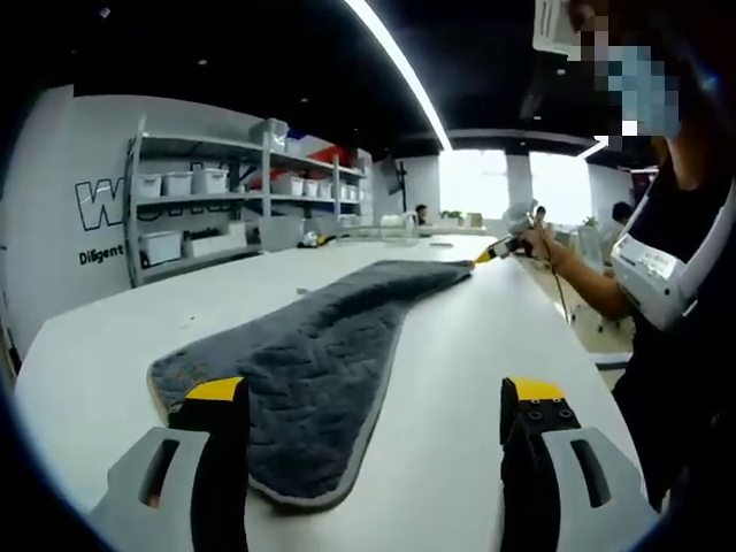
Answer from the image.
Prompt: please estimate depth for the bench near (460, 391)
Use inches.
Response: 7.3in or so.

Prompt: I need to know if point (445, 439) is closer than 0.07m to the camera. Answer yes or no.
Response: No

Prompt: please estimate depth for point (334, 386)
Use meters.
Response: 0.193m.

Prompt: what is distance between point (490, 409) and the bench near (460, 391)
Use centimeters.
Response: About 3.4cm apart.

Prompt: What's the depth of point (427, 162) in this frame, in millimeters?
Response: It's 5819mm away.

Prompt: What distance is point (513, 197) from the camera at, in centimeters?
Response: Approximately 517.3cm.

